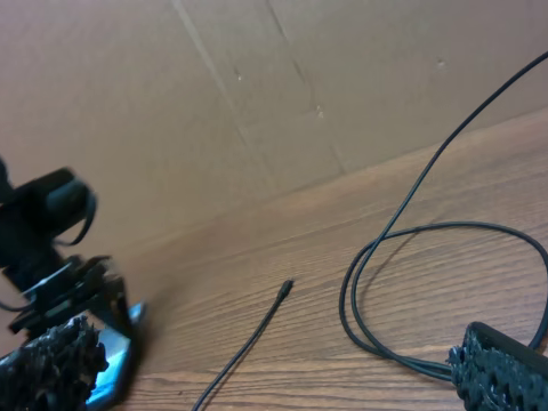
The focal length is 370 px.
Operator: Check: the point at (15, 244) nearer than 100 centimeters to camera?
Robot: Yes
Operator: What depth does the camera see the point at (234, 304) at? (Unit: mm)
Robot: It's about 471 millimeters away.
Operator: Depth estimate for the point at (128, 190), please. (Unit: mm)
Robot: Its depth is about 821 millimeters.
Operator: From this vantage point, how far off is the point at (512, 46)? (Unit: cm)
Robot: Maybe 48.4 centimeters.
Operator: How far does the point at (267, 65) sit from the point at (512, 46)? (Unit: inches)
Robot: 13.7 inches
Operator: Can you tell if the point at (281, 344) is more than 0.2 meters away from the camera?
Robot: Yes
